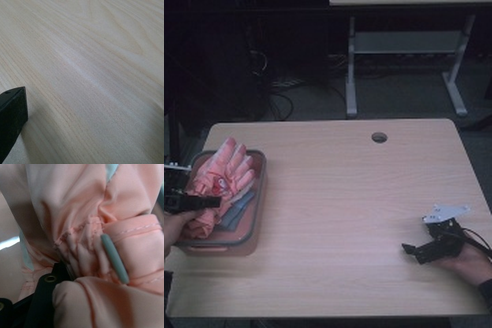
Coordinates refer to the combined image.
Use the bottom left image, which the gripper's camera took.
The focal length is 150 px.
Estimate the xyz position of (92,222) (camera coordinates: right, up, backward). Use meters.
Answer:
(0.005, 0.012, -0.075)

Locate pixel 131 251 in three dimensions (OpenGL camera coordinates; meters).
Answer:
(0.022, -0.002, -0.066)

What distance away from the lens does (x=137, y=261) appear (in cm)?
6.5

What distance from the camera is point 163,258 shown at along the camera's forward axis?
66 millimetres

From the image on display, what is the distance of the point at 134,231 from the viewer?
0.225 feet

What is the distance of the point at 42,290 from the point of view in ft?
0.234

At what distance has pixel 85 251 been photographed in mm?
75

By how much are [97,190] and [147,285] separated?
51 millimetres

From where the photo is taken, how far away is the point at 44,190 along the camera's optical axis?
78 mm

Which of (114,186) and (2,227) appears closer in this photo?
(114,186)

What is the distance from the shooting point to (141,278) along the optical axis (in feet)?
0.211

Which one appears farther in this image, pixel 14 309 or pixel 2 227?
pixel 2 227

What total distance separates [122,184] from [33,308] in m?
0.071

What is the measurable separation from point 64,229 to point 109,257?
0.094 feet

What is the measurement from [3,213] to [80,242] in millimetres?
158

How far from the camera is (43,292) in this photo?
70 mm
